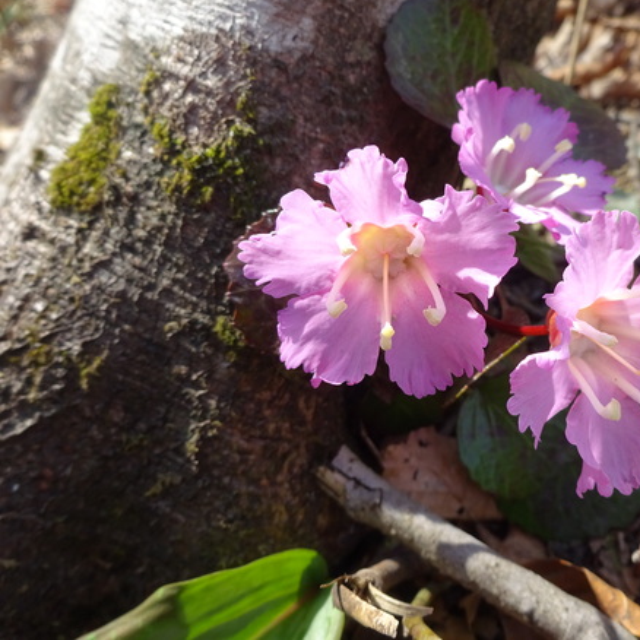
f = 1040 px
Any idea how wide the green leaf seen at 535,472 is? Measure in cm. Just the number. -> 3.2
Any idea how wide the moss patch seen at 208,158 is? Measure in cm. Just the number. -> 1.9
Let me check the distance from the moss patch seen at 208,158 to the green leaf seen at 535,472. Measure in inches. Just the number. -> 2.9
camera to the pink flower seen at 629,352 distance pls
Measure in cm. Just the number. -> 14.8
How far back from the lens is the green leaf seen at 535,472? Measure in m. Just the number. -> 0.176
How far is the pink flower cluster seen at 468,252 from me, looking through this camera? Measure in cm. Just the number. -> 14.2
